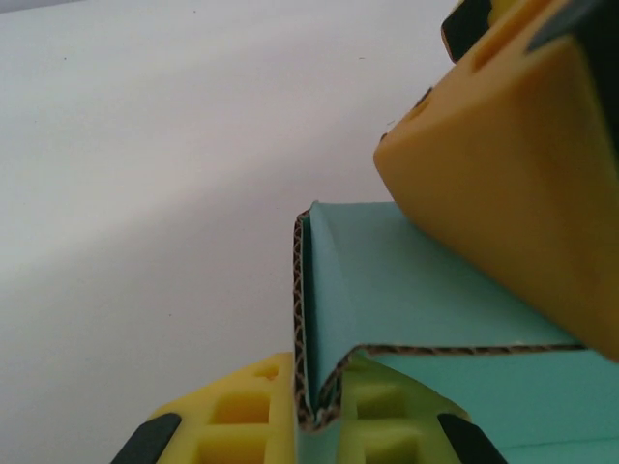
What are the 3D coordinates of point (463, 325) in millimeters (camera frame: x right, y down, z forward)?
(29, 17, 70)

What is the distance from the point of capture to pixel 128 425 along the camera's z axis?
13.0cm

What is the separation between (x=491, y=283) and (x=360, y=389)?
36 millimetres

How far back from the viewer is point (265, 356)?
0.15m

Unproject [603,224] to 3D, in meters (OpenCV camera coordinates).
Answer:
(0.040, -0.001, 0.050)

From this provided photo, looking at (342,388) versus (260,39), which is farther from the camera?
(260,39)

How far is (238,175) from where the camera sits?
8.58 inches

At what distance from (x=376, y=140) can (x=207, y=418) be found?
219 mm

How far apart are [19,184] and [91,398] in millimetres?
130

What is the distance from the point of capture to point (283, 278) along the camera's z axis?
0.17 meters

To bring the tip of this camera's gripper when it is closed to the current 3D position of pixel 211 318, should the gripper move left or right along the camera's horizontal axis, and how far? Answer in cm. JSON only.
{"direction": "left", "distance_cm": 4.2}

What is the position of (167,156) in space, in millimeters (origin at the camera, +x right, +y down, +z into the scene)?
(-82, -45, 224)

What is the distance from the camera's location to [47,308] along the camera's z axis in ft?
0.51

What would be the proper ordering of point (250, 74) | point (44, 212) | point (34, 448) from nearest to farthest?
1. point (34, 448)
2. point (44, 212)
3. point (250, 74)

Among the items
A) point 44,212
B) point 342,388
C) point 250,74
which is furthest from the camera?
point 250,74

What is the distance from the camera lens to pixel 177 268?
173mm

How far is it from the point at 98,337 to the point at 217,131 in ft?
0.47

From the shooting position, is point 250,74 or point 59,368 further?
point 250,74

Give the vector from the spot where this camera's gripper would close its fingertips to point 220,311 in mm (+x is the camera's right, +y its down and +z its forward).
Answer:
(-39, -1, 68)

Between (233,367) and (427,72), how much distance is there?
0.29m

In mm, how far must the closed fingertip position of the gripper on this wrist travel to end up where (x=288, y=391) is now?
23

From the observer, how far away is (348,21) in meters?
0.38

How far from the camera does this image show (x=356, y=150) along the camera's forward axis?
24.3cm

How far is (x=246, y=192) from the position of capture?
0.21 metres

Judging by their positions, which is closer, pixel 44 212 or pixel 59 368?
pixel 59 368

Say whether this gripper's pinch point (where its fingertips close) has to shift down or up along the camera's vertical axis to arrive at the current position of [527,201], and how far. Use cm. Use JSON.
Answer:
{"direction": "up", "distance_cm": 3.9}

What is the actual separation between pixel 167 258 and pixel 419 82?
0.25 meters
